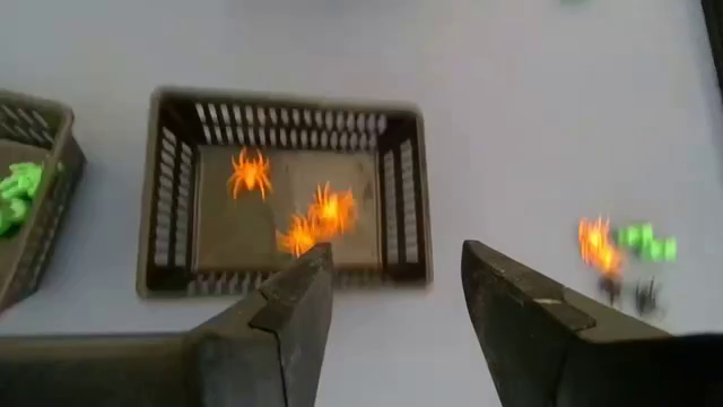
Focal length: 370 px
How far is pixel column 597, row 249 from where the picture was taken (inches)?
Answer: Around 11.8 inches.
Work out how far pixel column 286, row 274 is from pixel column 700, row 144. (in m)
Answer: 0.447 metres or so.
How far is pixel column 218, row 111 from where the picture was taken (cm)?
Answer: Somewhere near 21.3 centimetres.
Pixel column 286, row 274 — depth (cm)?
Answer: Maybe 8.2 centimetres.
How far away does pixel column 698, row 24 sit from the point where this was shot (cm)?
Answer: 38.4 centimetres from the camera.
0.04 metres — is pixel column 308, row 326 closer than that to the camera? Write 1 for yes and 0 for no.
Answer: 0
